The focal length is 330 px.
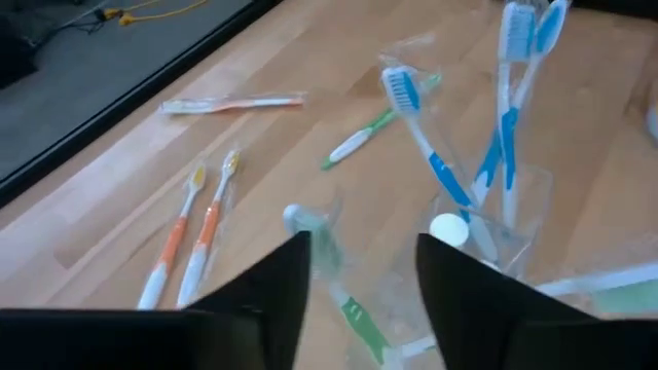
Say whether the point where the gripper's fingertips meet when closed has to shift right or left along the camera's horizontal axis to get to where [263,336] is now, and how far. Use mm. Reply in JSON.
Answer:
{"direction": "left", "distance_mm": 22}

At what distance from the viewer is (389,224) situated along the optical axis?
31.8 centimetres

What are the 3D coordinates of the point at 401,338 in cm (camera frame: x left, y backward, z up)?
(-5.5, -26.1, -11.9)

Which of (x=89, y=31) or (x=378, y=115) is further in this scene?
(x=89, y=31)

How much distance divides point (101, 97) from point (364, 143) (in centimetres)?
223.7

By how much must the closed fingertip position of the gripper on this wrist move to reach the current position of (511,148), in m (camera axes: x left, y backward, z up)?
(-0.113, -0.118, 0.047)

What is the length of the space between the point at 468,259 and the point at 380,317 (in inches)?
8.16

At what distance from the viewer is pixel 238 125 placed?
0.420m

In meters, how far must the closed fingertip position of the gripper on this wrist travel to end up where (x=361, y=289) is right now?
0.191

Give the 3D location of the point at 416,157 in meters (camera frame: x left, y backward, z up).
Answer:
(-0.091, -0.359, 0.033)

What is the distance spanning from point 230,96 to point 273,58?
0.308ft

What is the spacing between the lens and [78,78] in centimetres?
215.5

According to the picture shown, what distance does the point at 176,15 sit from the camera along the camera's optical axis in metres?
2.484

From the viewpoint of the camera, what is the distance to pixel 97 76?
213.9 centimetres

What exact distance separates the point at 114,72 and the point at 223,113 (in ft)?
7.331

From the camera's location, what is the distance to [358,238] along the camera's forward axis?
0.314 metres

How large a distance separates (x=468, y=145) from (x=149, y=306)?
13.96 inches

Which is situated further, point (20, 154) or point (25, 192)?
point (20, 154)

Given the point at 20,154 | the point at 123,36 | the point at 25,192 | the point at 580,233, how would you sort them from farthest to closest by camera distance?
the point at 123,36 > the point at 20,154 > the point at 25,192 > the point at 580,233

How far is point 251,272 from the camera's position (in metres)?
0.075

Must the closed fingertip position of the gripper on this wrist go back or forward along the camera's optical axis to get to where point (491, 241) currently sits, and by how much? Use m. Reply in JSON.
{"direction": "forward", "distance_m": 0.183}

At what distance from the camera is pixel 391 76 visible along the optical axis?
19.6 centimetres

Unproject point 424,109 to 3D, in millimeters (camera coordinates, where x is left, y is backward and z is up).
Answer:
(-110, -399, 95)

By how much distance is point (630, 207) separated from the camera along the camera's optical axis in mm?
299

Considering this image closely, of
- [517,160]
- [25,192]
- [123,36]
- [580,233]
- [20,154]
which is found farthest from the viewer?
[123,36]

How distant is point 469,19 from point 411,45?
0.350 feet

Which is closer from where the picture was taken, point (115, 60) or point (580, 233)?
point (580, 233)
